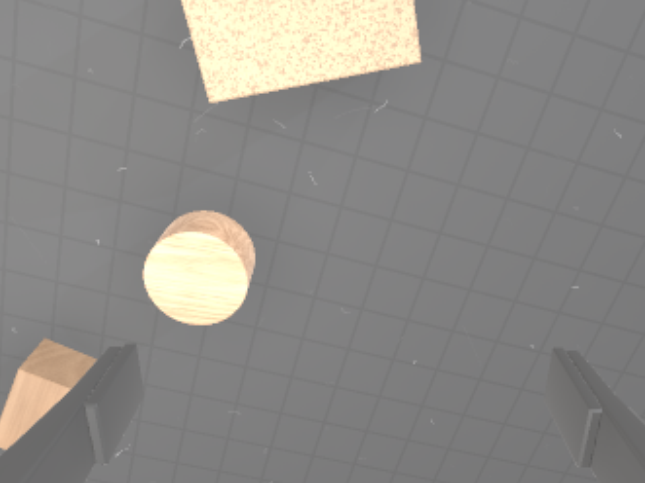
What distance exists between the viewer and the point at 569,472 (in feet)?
1.15

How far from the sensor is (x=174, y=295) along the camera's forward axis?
0.905 feet

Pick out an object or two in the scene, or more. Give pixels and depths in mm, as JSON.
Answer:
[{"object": "box", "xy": [301, 4], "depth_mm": 203}, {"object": "block", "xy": [39, 388], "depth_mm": 295}, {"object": "cylinder", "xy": [199, 267], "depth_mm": 271}]

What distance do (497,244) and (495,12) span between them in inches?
4.17

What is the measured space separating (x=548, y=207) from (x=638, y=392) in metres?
0.13

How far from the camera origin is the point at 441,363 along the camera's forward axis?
1.055 ft

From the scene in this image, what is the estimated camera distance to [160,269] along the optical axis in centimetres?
27.1

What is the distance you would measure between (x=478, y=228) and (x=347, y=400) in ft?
0.40

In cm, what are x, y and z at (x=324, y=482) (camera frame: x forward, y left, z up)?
(35.4, -0.1, -14.5)

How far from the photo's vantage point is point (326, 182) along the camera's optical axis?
28.6 cm

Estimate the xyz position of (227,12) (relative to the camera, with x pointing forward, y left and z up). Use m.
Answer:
(0.205, 0.031, 0.075)

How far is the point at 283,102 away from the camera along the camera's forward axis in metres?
0.27

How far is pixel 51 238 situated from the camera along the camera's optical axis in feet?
0.98

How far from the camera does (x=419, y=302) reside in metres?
0.31
